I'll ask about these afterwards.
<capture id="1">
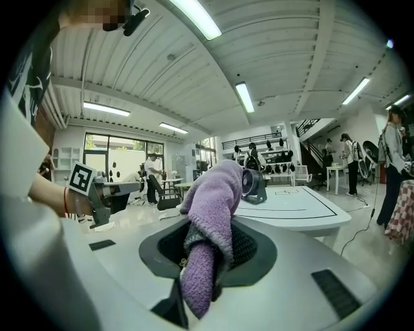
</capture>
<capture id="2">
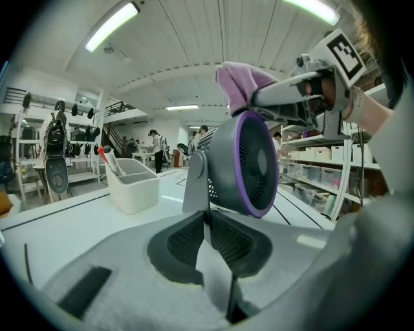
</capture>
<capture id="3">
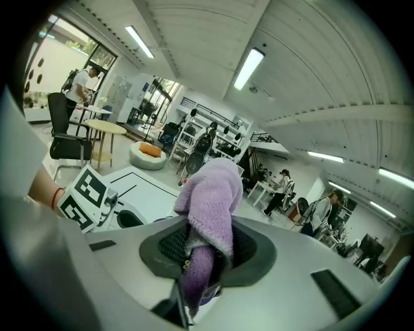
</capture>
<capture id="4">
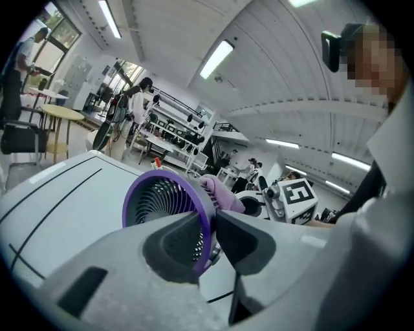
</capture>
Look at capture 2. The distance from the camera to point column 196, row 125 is five hundred twenty-nine centimetres.
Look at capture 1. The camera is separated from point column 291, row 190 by sixty centimetres.
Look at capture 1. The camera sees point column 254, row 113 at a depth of three hundred nineteen centimetres.
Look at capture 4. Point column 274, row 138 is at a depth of three hundred sixty-six centimetres.
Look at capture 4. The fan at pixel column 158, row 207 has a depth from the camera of thirteen centimetres.
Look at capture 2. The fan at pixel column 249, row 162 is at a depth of thirteen centimetres.
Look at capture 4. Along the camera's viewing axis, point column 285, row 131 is two hundred seventy-four centimetres out.
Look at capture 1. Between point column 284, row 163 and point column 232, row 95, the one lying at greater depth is point column 284, row 163.
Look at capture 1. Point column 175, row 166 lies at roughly four hundred eighty-one centimetres from the camera.
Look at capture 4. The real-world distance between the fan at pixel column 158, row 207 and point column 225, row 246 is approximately ten centimetres.
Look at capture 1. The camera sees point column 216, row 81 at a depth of one hundred seventy-eight centimetres.
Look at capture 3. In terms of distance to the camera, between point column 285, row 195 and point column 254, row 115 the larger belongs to point column 254, row 115.
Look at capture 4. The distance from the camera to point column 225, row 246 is eight centimetres.
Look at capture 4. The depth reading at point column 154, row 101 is two hundred thirty-seven centimetres.
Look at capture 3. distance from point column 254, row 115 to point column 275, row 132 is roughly one hundred sixteen centimetres
